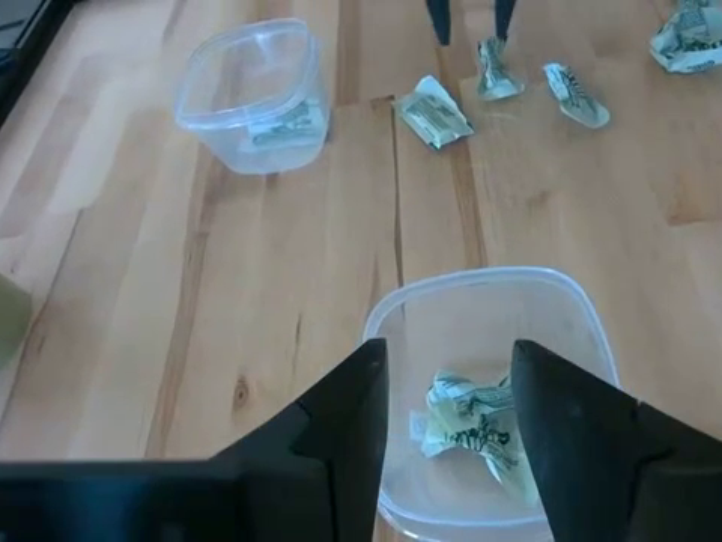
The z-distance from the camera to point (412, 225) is 26.8 cm.
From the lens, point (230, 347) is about 26.3 cm away.
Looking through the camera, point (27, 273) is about 34.6 cm away.
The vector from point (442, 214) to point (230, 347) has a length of 13.3 cm.
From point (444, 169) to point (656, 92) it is 13.0 cm.
